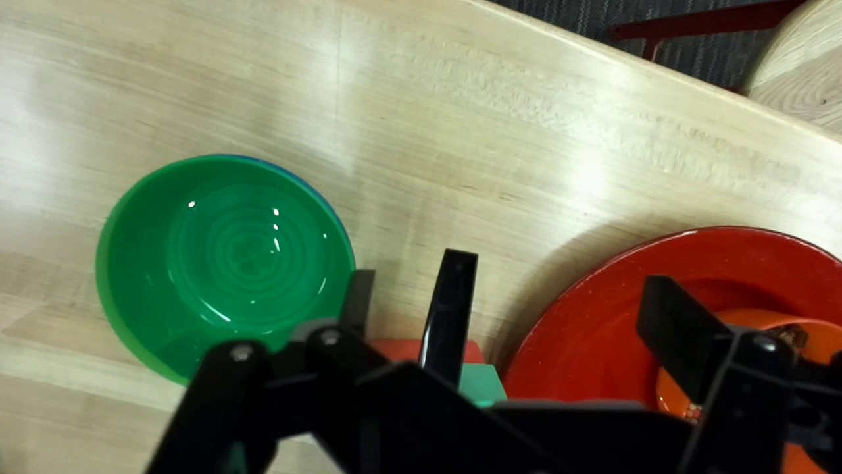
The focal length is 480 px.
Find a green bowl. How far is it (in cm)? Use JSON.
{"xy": [226, 255], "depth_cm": 27.0}
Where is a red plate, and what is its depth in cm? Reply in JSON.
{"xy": [744, 267], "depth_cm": 28.6}
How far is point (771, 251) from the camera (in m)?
0.280
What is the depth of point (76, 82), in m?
0.253
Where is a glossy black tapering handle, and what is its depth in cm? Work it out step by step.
Position in the image: (448, 316)
Endpoints: (428, 313), (469, 320)
Apparent size = sqrt((469 - 428)^2 + (320 - 313)^2) = 42 px
Physical size: about 1.9 cm
Depth = focal length * physical size / apparent size = 480 * 1.9 / 42 = 21.7 cm
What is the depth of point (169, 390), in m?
0.304
